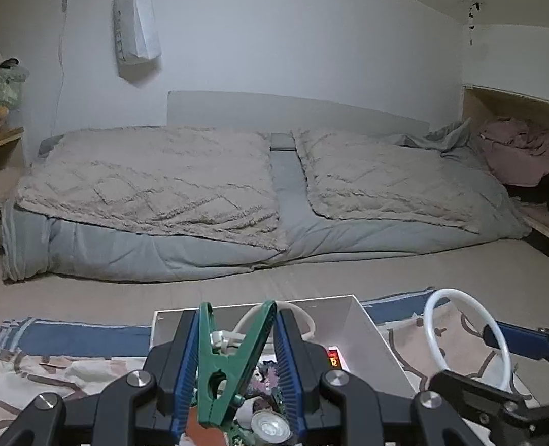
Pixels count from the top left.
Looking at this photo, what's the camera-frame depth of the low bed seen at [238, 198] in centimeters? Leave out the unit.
79.2
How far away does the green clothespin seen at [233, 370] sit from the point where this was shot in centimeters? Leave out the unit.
9.7
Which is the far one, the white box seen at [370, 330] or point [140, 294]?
point [140, 294]
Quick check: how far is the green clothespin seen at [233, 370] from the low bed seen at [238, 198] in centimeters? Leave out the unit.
70.8
